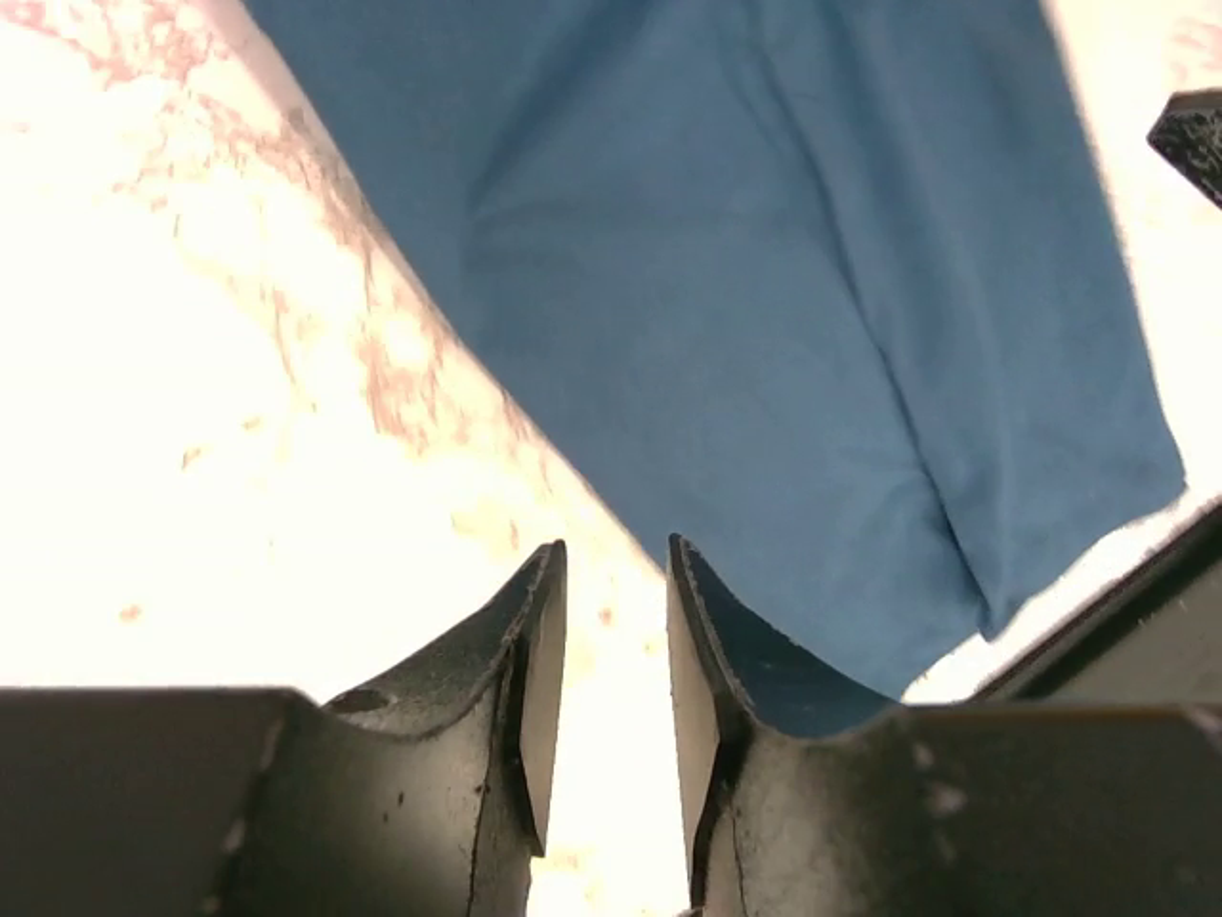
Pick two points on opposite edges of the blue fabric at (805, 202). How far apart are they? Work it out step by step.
Actual size ≈ 23.1 cm
Endpoints: (508, 389), (1055, 46)
Size in pixels = √((1055 - 508)² + (389 - 46)²) = 646 px
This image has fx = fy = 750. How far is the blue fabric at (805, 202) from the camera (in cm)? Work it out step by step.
Depth = focal length × actual size / size in pixels = 750 × 23.1 / 646 = 26.8 cm
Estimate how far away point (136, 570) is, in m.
0.248
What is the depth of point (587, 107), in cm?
22.8
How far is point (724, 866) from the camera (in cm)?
7.0
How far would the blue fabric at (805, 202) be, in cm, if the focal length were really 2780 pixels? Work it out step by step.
Depth = focal length × actual size / size in pixels = 2780 × 23.1 / 646 = 99.4 cm
